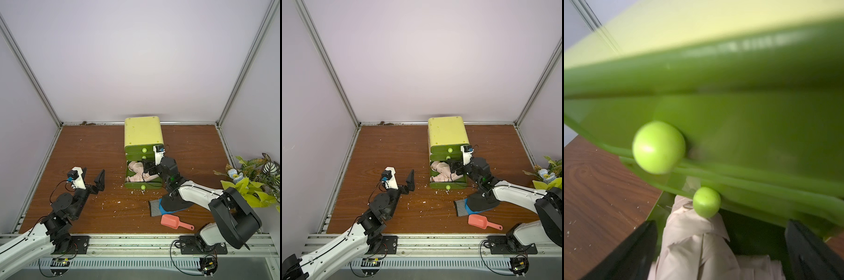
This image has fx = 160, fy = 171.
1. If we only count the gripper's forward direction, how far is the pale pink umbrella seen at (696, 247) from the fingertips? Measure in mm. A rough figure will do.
24
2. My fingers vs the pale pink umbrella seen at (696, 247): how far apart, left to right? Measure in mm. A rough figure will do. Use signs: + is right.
-16
